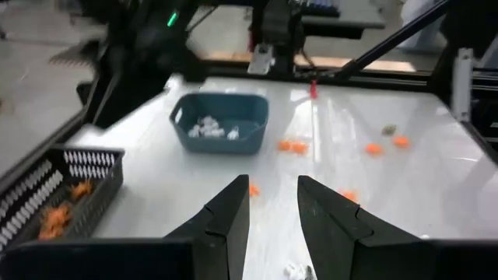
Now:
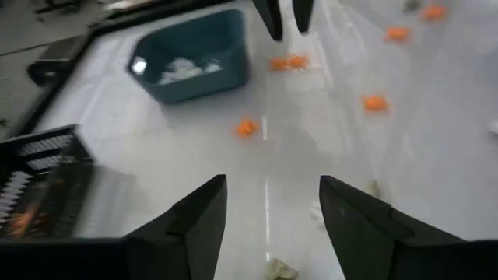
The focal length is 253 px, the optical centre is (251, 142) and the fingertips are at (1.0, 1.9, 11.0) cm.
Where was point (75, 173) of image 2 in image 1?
[110, 188]
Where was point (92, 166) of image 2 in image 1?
[119, 184]
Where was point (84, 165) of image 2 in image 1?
[117, 182]
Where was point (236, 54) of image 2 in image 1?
[258, 132]
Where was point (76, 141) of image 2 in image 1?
[120, 163]
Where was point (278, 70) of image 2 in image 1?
[283, 150]
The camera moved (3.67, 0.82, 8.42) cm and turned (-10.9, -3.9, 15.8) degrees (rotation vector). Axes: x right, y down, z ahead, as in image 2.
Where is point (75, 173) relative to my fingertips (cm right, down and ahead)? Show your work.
Match in image 1: (110, 188)
Lens distortion: small
Without the rotation = (110, 188) rotated by (10.9, 3.9, -15.8) degrees = (145, 171)
Shift in x = 145 − 75 = 70 px
Pixels from centre = 145 − 251 = -106 px
Depth = (focal length × move right − pixels from centre × move ahead) / shift = (253 × 3.67 − (-106) × 8.42) / 70 = (928.51 − (-892.52)) / 70 = 1821.03 / 70 = 26.0 cm
Right of the camera ≈ -18.3 cm
Down from the camera ≈ 3.2 cm
From the fingertips = (right, down, depth) − fingertips = (-18.3, 3.2, 26.0) − (1.0, 1.9, 11.0) = (-19.3, 1.3, 15.0) cm
If I closed now, would that point be between the fingertips? no
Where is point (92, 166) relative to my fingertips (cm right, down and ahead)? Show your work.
Match in image 1: (119, 184)
Lens distortion: small
Without the rotation = (119, 184) rotated by (10.9, 3.9, -15.8) degrees = (152, 166)
Shift in x = 152 − 92 = 60 px
Pixels from centre = 152 − 251 = -99 px
Depth = (focal length × move right − pixels from centre × move ahead) / shift = (253 × 3.67 − (-99) × 8.42) / 60 = (928.51 − (-833.58)) / 60 = 1762.09 / 60 = 29.4 cm
Right of the camera ≈ -18.7 cm
Down from the camera ≈ 2.9 cm
From the fingertips = (right, down, depth) − fingertips = (-18.7, 2.9, 29.4) − (1.0, 1.9, 11.0) = (-19.7, 1.0, 18.4) cm
If I closed now, would that point be between the fingertips? no
